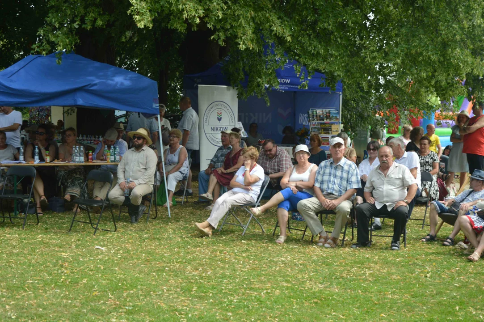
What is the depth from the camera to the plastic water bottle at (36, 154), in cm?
935.9
